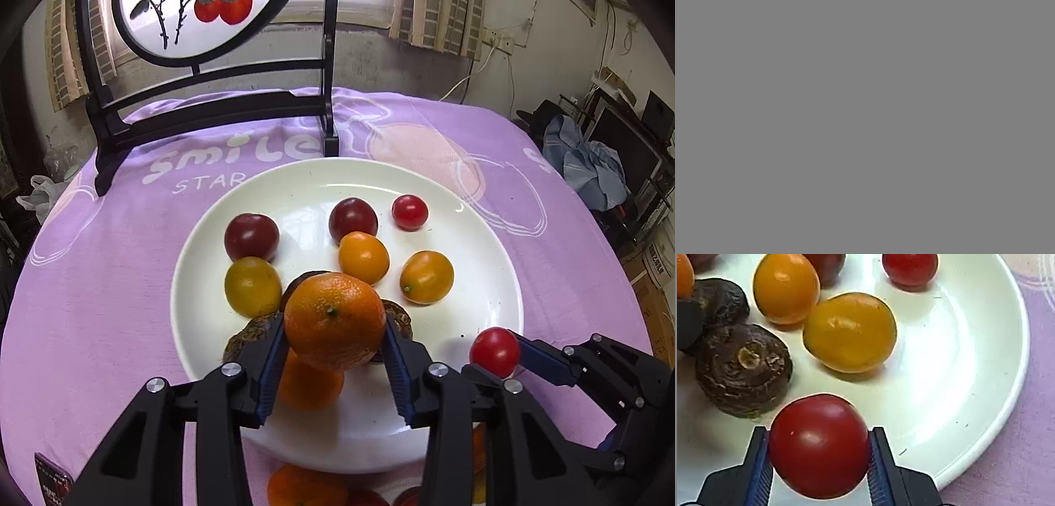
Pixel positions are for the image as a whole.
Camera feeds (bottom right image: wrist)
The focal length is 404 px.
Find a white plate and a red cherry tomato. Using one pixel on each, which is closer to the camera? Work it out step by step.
White plate: pixel (962, 350), depth ≈ 19.4 cm
Red cherry tomato: pixel (819, 446), depth ≈ 10.1 cm
Compare the depths: 10.1 < 19.4
Closer: red cherry tomato
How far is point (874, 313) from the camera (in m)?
0.172
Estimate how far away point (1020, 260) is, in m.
0.249
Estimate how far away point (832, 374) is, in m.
0.192
